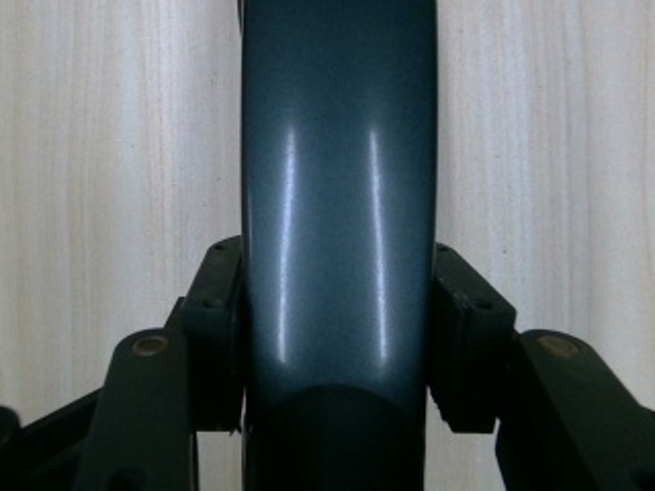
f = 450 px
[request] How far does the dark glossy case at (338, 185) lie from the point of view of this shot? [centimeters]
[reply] The depth is 8 centimeters.
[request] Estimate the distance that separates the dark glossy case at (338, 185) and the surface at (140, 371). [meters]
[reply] About 0.04 meters apart.
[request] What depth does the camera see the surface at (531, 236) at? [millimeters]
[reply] The depth is 162 millimeters.
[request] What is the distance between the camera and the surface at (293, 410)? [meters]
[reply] I'd say 0.08 meters.
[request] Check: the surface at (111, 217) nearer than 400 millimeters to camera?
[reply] yes
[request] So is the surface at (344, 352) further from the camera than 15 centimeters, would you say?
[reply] no
